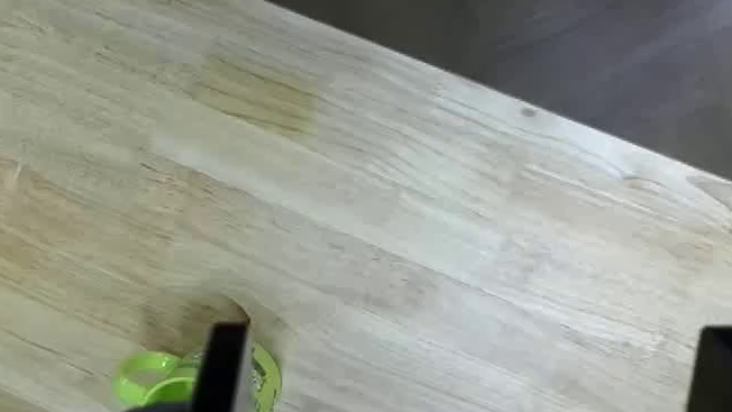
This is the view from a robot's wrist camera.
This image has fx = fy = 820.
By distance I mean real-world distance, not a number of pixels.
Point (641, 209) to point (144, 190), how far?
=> ~375 millimeters.
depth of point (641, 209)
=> ~593 millimeters.
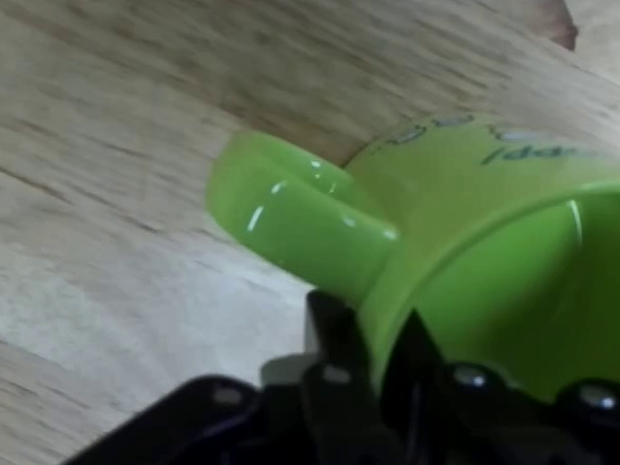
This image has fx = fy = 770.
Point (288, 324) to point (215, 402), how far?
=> ~124 millimeters.
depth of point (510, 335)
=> ~236 millimeters.
